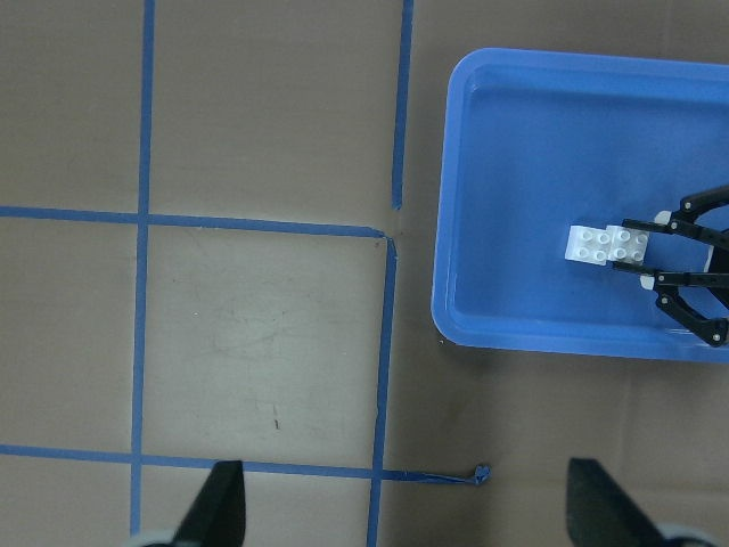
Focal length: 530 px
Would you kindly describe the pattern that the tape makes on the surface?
The blue tape forms a grid of straight lines that cross each other.
From where this photo was taken, how far away is the tray near [547, 137] in m?
0.497 metres
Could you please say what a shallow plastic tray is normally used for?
It is normally used for holding or carrying small items together.
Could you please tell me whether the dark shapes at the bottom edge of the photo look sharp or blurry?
They look blurry.
Between the tray near [547, 137] and the blocks near [609, 242], what's the distance in m?
0.114 metres
Work out how far the spot at [175, 451] is from the spot at [458, 104]. [m]
0.428 metres
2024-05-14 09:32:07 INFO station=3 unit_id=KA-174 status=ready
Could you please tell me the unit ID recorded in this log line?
KA-174
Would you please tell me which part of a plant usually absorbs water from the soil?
The roots
